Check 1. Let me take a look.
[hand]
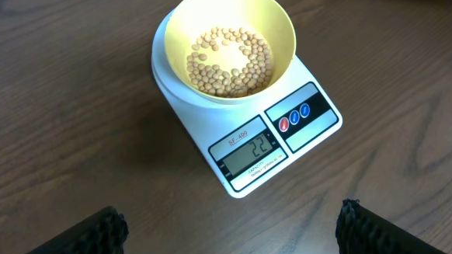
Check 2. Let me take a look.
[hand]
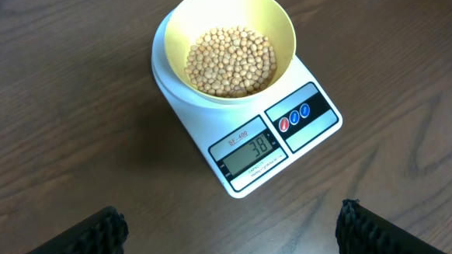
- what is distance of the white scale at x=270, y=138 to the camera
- 27.0cm
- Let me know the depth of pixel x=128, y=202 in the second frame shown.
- 26.9cm
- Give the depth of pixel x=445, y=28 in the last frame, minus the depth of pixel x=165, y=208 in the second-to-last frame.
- 6.9cm
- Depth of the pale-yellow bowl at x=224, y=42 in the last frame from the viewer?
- 27.2cm
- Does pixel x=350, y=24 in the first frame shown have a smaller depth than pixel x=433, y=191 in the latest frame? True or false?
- False
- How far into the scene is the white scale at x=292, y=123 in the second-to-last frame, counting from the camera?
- 27.4cm
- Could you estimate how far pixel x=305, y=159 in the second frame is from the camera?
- 28.3cm
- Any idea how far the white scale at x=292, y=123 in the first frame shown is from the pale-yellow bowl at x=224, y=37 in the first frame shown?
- 12.0cm
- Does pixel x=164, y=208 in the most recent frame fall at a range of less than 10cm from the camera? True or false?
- False
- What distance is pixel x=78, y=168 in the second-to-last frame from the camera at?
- 27.7cm
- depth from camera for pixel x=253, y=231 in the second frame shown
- 26.0cm
